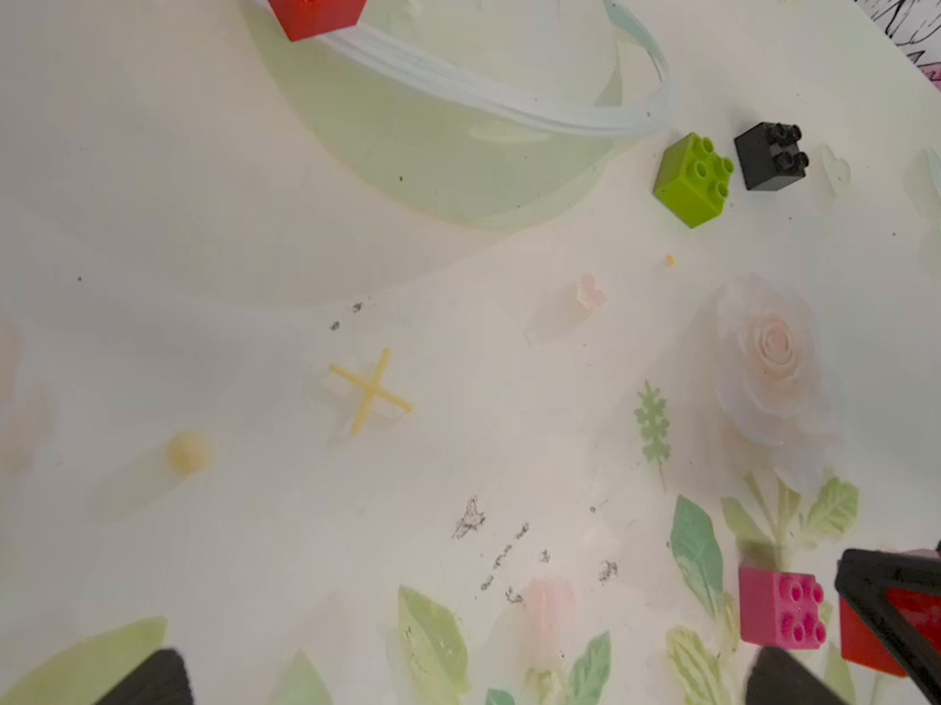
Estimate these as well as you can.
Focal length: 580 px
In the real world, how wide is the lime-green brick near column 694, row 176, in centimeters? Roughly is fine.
Probably around 4 cm.

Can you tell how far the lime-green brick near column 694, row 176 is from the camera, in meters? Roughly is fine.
Roughly 0.29 m from the viewpoint.

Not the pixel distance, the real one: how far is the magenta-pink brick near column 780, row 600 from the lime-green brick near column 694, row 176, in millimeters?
Straight line: 198 mm.

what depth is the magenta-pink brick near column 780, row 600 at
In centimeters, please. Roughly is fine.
The magenta-pink brick near column 780, row 600 sits about 27 cm away.

